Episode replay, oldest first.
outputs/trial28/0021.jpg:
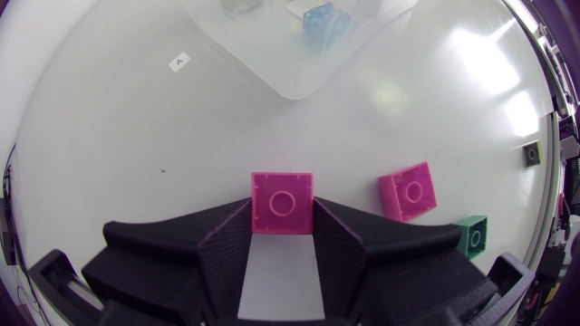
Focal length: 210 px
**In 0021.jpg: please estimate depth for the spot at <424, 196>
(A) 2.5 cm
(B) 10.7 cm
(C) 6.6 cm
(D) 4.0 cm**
(B)

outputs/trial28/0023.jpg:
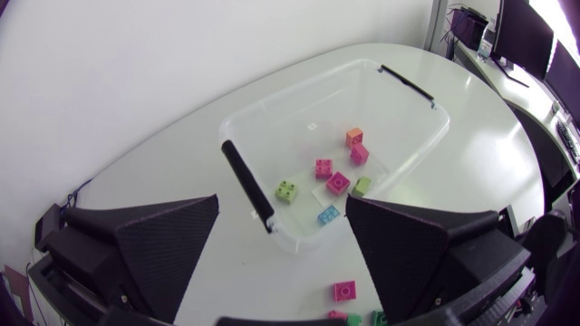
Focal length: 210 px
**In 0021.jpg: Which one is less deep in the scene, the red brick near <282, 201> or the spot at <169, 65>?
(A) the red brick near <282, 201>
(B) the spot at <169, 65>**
(A)

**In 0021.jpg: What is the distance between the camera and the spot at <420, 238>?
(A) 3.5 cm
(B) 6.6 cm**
(A)

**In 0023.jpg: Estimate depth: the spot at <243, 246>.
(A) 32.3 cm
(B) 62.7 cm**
(A)

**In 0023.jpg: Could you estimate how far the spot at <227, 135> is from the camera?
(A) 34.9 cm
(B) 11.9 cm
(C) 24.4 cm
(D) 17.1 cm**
(C)

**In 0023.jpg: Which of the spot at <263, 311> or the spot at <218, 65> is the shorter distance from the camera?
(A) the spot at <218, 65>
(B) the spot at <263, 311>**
(B)

